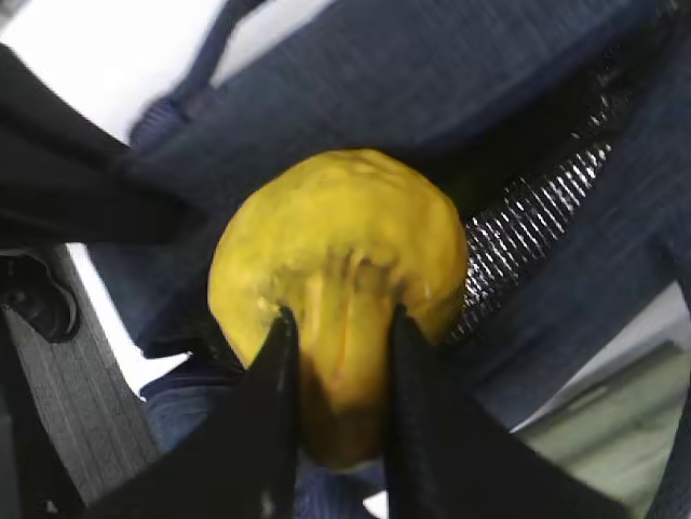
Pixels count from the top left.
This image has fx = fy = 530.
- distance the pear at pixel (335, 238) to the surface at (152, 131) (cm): 6.7
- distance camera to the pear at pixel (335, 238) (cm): 10.5
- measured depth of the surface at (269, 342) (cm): 10.4
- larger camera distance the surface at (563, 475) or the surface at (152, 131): surface at (152, 131)
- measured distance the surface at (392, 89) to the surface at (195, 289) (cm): 9.3
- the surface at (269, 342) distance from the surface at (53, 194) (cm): 7.6
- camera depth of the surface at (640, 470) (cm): 25.0
